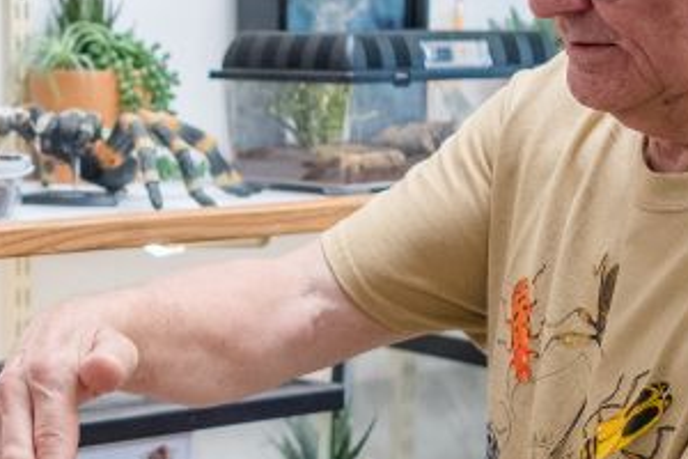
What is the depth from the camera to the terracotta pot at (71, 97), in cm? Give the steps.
Opposite edges: (71, 68), (71, 182)
Actual span parallel to the image plane ≈ 13.5 cm
Span in pixels = 182 - 68 = 114 px
Focal length ≈ 1920 px
Depth = focal length · actual span / span in pixels = 1920 · 13.5 / 114 = 227.4 cm
